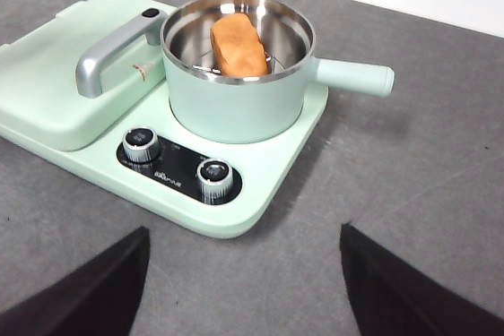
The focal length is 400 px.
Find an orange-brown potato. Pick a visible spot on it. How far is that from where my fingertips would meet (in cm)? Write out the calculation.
Where the fingertips would meet: at (246, 239), depth ≈ 12.3 cm
Orange-brown potato: at (238, 44), depth ≈ 40.3 cm
Forward = object depth - fingertip depth = 40.3 - 12.3 = 28.0 cm
Right of the fingertips ≈ -0.6 cm
Down from the fingertips ≈ -12.7 cm
Straight-line distance = sqrt(forward^2 + right^2 + down^2) = sqrt(28.0^2 + (-0.6)^2 + (-12.7)^2) = 30.8 cm
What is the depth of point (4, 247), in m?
0.391
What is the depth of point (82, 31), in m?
0.500
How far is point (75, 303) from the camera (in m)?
0.080
